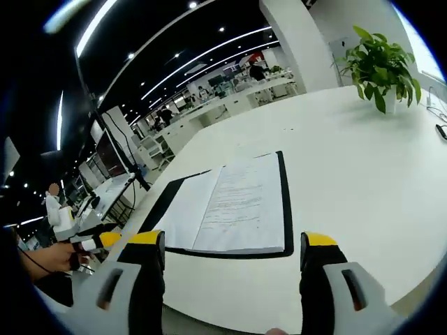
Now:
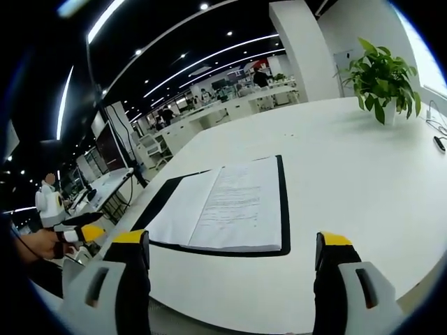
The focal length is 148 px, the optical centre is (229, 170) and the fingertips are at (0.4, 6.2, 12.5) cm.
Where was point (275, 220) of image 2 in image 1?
[277, 220]
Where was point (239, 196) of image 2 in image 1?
[241, 196]
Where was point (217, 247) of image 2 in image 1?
[221, 250]
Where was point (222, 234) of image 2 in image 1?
[225, 236]
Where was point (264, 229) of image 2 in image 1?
[267, 230]
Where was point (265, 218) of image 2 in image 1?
[268, 219]
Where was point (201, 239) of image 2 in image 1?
[205, 243]
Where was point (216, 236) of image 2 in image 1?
[220, 239]
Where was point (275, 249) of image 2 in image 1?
[278, 250]
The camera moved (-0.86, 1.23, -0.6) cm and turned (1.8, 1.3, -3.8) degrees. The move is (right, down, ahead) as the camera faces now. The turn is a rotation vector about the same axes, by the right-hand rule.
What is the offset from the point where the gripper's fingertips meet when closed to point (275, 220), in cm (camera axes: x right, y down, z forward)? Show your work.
Same point in image 1: (277, 220)
Lens distortion: small
Without the rotation = (277, 220) rotated by (-1.8, -1.3, 3.8) degrees = (270, 228)
Shift in y = 228 - 220 = 8 px, too small to triangulate
Depth ~ 25.1 cm
Right of the camera ~ 8.5 cm
Down from the camera ~ 9.1 cm
Offset = (right, down, depth) - fingertips = (8.5, 9.1, 25.1) - (0.4, 6.2, 12.5) = (8.1, 2.9, 12.6) cm
Would the fingertips close on that exact spot? no
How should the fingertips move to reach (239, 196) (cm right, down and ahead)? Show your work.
Same point in image 1: (241, 196)
Lens distortion: small
Without the rotation = (241, 196) rotated by (-1.8, -1.3, 3.8) degrees = (236, 201)
Shift in y = 201 - 196 = 5 px, too small to triangulate
Depth ~ 35.0 cm
Right of the camera = (x - centre x) * depth / focal length = (239 - 229) * 35.0 / 148 = 2.4 cm
Down from the camera = (y - centre y) * depth / focal length = (196 - 170) * 35.0 / 148 = 6.1 cm
Offset = (right, down, depth) - fingertips = (2.4, 6.1, 35.0) - (0.4, 6.2, 12.5) = (2.0, -0.1, 22.5) cm
Would the fingertips close on that exact spot? no
